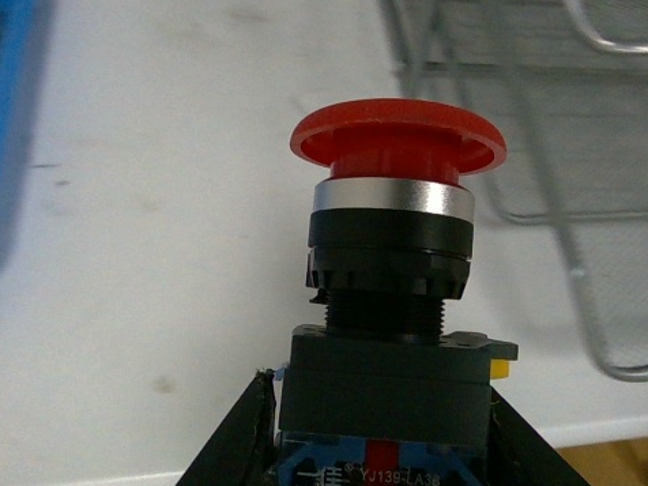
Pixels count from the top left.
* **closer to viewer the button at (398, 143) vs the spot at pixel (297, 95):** the button at (398, 143)
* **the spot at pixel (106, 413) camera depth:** 27.5 centimeters
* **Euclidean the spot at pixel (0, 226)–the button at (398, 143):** 31.9 centimeters
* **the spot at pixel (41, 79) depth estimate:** 38.8 centimeters
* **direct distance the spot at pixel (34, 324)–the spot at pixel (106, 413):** 6.7 centimeters
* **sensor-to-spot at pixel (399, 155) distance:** 8.0 centimeters
